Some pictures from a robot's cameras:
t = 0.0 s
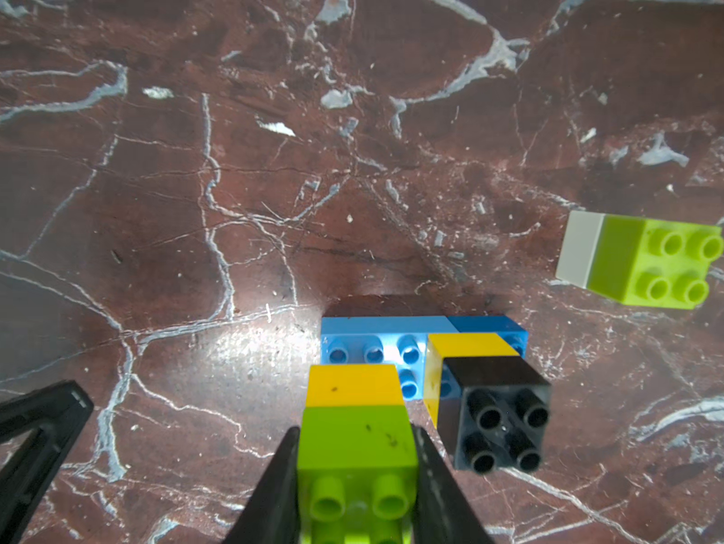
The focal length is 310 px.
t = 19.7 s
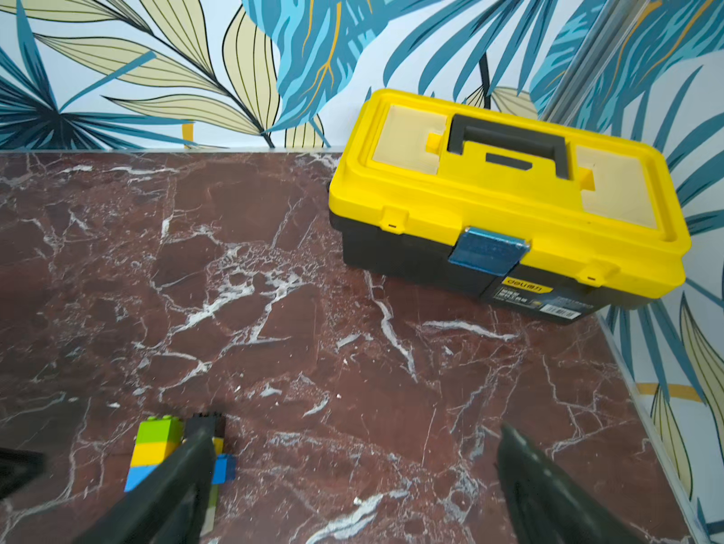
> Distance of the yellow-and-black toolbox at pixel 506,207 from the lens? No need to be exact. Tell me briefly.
Depth: 30 centimeters.
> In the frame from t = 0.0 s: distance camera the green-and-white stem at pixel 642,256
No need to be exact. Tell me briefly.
12 centimeters or so.
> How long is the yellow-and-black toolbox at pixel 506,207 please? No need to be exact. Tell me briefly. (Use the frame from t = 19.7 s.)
Probably 35 centimeters.
